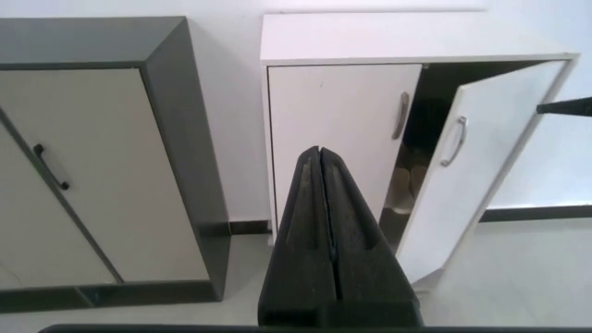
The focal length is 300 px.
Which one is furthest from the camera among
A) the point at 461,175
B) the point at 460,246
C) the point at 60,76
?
the point at 460,246

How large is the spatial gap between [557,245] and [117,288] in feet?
4.69

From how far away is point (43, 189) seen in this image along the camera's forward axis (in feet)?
1.88

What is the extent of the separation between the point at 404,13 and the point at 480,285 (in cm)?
82.3

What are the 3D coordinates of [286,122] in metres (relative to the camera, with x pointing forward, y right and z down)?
(0.511, -0.018, -0.082)

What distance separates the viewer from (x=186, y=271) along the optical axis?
0.77 m

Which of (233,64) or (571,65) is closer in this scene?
(571,65)

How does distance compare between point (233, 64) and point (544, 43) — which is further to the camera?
point (233, 64)

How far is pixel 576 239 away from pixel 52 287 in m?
1.65

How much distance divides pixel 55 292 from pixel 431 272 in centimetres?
104.9

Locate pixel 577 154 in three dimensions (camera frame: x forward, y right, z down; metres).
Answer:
(0.937, 0.874, -0.050)

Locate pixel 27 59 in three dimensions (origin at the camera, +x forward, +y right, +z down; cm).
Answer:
(44.1, -39.8, -16.4)

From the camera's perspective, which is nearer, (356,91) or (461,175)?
(356,91)

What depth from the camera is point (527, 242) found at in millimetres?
1042

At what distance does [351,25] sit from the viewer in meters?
0.57

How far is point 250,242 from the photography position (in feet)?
3.40

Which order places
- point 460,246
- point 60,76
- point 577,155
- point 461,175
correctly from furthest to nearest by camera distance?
point 577,155 > point 460,246 > point 461,175 > point 60,76

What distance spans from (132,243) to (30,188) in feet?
0.73

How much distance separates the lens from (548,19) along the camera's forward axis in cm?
68.9

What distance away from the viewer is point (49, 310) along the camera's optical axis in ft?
2.81

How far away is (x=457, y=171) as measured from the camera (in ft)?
1.97

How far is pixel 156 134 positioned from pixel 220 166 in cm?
36.6

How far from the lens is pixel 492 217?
3.615 feet
